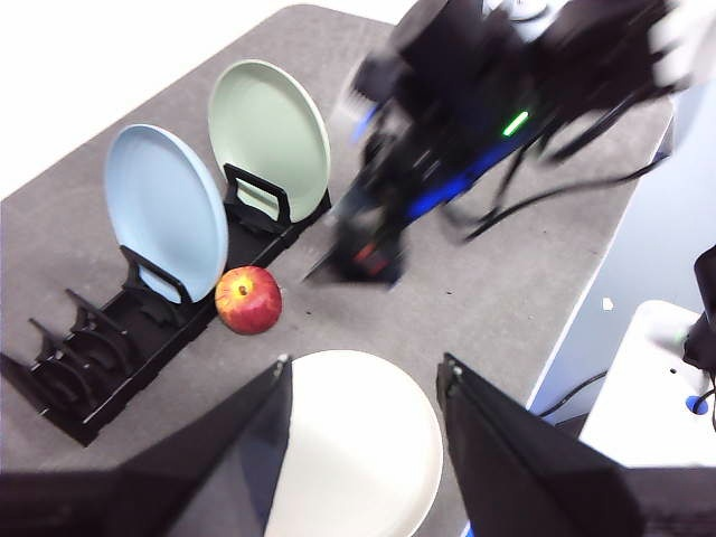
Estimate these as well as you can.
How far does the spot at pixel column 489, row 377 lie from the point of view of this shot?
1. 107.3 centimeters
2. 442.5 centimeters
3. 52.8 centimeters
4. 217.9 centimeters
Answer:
3. 52.8 centimeters
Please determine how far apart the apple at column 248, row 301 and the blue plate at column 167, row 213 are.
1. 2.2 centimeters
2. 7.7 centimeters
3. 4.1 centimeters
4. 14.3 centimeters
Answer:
4. 14.3 centimeters
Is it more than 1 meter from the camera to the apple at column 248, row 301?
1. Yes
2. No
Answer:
2. No
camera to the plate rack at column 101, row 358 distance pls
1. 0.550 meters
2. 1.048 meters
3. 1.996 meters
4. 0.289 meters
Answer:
1. 0.550 meters
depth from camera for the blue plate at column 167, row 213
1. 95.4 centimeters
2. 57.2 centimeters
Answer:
2. 57.2 centimeters
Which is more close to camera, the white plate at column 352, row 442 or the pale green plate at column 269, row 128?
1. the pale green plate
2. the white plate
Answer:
2. the white plate
